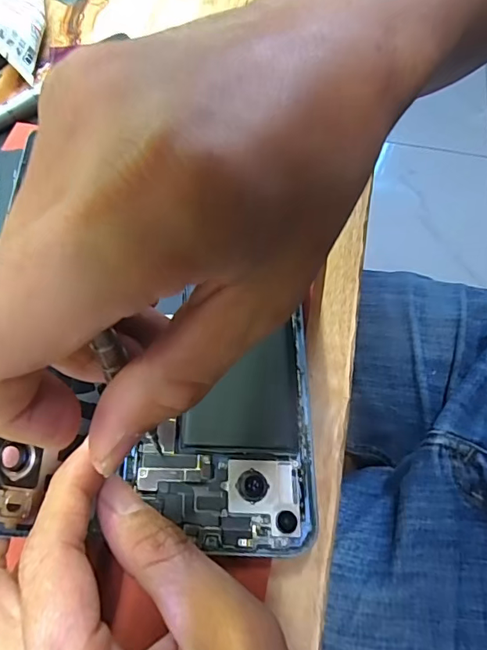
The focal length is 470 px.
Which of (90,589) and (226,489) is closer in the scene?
(90,589)

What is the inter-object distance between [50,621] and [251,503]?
3.57 inches

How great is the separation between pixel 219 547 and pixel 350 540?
21.6 cm

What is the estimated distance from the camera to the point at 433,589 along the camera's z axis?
335 mm

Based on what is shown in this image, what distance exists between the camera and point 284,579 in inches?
7.58

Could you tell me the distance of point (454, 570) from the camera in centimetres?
34.1

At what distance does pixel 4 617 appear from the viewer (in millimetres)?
126

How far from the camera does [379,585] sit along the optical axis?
1.099ft

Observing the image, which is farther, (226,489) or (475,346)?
(475,346)

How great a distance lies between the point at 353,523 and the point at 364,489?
41mm

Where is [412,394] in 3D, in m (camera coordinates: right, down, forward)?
(0.143, 0.059, 0.419)

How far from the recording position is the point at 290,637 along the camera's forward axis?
0.185 metres

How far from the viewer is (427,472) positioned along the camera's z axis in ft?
1.190

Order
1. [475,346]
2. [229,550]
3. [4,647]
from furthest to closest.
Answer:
1. [475,346]
2. [229,550]
3. [4,647]

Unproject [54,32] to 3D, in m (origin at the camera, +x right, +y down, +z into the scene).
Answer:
(-0.141, -0.217, 0.327)

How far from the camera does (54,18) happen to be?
333mm

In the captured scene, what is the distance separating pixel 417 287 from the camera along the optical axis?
450mm

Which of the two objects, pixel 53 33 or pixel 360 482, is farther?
pixel 360 482

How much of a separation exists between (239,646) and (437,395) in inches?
13.05

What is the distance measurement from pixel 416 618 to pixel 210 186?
357mm

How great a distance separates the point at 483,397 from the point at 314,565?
0.858 ft

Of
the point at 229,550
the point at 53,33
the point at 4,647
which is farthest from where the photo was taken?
the point at 53,33

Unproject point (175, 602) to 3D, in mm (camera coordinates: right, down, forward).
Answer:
(-20, 79, 135)
